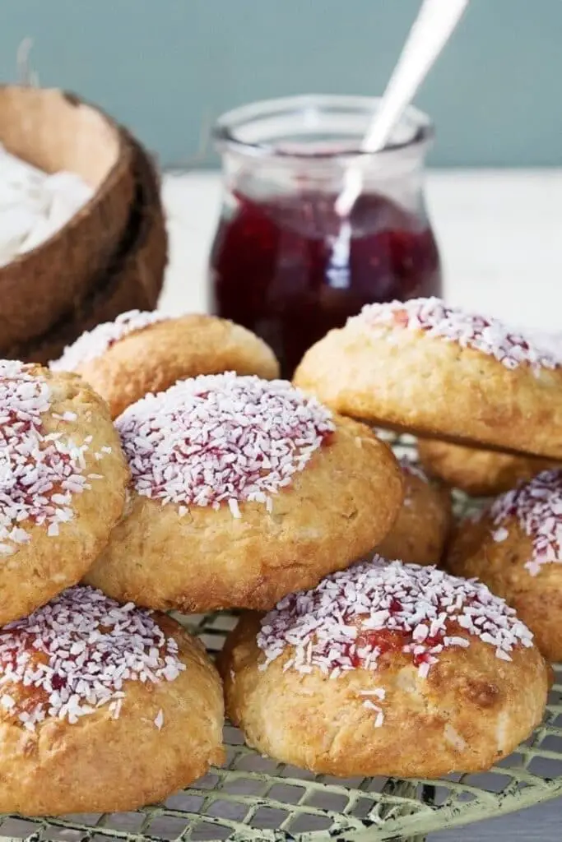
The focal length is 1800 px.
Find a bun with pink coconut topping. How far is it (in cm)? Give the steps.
Pixel: (387, 674)
Edge pixels: (222, 674), (549, 674)
Apparent size = 549 − 222 = 327 px
True size ≈ 8.1 cm
Distance = focal length × true size ÷ apparent size = 1800 × 8.1 ÷ 327 = 44.6 cm
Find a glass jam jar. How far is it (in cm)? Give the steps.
Pixel: (304, 222)
Edge pixels: (283, 374), (351, 99)
Apparent size = √((351 − 283)² + (374 − 99)²) = 283 px
True size ≈ 9.7 cm
Distance = focal length × true size ÷ apparent size = 1800 × 9.7 ÷ 283 = 61.7 cm
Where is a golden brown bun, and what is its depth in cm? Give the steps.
Pixel: (414, 710)
Edge pixels: (226, 705), (540, 713)
Apparent size = √((540 − 226)² + (713 − 705)²) = 314 px
True size ≈ 7.6 cm
Distance = focal length × true size ÷ apparent size = 1800 × 7.6 ÷ 314 = 43.6 cm
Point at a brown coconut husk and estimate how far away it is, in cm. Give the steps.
Pixel: (120, 273)
Edge pixels: (44, 362), (160, 182)
Apparent size = √((160 − 44)² + (362 − 182)²) = 214 px
True size ≈ 7.6 cm
Distance = focal length × true size ÷ apparent size = 1800 × 7.6 ÷ 214 = 63.9 cm
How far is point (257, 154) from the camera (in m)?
0.608
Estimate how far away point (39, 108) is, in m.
0.716
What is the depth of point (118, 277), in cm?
62.8
